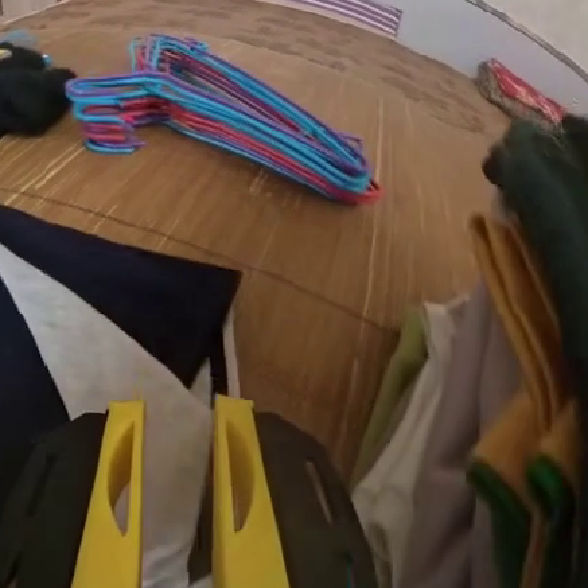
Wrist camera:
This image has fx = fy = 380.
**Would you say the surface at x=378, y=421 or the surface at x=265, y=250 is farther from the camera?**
the surface at x=265, y=250

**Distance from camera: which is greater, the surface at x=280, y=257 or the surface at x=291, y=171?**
the surface at x=291, y=171

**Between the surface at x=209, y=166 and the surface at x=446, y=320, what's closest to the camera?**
the surface at x=446, y=320

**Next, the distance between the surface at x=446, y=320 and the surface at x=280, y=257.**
approx. 17.2 centimeters

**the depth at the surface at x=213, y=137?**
approx. 50.0 centimeters

